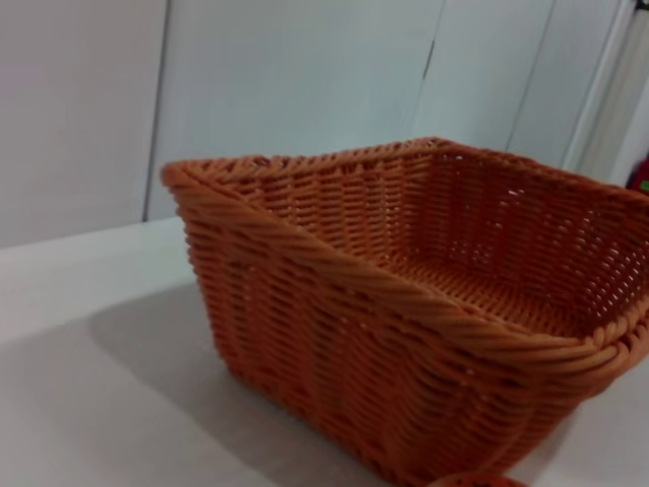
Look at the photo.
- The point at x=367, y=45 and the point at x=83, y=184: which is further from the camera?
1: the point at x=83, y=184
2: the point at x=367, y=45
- 2
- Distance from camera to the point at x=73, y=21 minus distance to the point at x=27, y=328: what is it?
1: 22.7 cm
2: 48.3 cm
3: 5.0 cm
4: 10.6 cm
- 3
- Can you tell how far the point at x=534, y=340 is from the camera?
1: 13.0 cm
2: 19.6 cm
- 2
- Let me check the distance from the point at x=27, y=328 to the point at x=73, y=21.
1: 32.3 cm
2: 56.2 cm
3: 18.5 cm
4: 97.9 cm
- 3
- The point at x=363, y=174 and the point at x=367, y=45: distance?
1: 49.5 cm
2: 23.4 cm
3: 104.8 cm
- 2
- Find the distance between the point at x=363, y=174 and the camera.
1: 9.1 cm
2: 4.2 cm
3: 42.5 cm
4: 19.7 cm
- 3
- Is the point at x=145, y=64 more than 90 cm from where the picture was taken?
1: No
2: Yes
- 1
